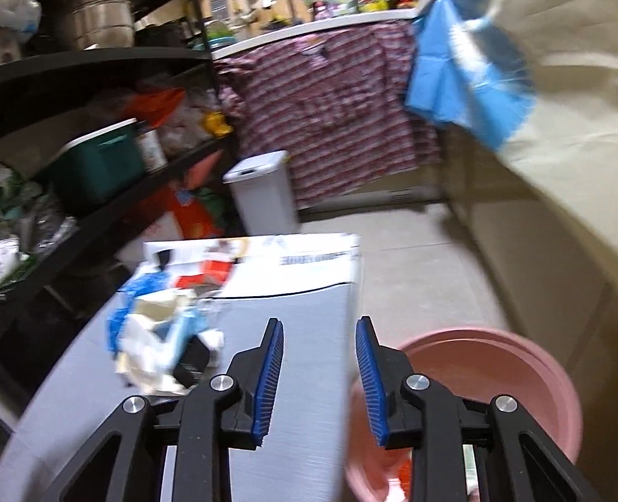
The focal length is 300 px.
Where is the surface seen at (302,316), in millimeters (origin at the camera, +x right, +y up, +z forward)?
(-8, -77, 349)

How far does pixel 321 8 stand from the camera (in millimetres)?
1211

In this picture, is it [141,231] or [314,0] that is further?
[314,0]

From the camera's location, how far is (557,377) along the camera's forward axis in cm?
21.8

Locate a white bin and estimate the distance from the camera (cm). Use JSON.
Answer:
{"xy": [266, 194], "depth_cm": 104.7}

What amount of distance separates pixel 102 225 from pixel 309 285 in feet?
1.491

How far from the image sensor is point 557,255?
33.1cm

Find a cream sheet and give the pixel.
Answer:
[586, 107]

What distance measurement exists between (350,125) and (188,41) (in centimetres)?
75.0

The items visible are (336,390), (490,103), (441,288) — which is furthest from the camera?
(441,288)

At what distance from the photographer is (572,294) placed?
292 mm

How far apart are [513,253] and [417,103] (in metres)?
0.469

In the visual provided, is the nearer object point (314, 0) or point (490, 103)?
point (490, 103)

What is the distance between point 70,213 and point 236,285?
1.511ft

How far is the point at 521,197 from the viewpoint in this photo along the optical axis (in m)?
0.439

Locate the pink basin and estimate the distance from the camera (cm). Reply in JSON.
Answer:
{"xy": [513, 374], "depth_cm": 28.1}

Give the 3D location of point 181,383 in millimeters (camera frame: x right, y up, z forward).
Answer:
(-135, -138, 270)

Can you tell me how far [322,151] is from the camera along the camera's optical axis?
1.138 metres

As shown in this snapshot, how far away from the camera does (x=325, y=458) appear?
0.191m

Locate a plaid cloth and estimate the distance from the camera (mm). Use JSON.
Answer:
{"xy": [334, 107], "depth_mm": 1036}

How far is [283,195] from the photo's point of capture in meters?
1.113
